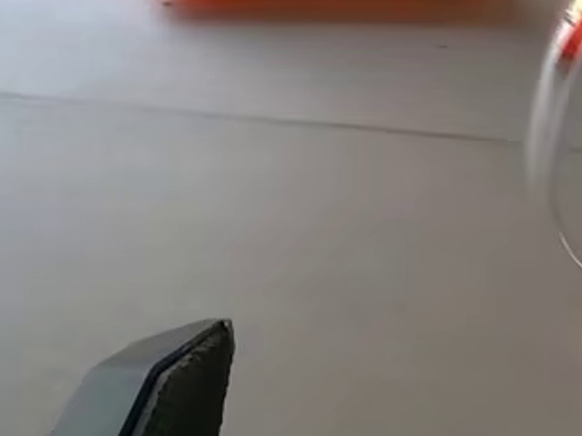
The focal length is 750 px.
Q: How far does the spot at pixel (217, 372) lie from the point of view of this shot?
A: 0.096 meters
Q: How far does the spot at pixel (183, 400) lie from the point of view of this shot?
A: 0.081 meters
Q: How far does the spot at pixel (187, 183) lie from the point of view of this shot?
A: 0.205 meters
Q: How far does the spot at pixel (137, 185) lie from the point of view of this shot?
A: 0.202 meters
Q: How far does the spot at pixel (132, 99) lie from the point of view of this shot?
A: 0.240 meters
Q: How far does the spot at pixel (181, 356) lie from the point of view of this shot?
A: 0.085 meters
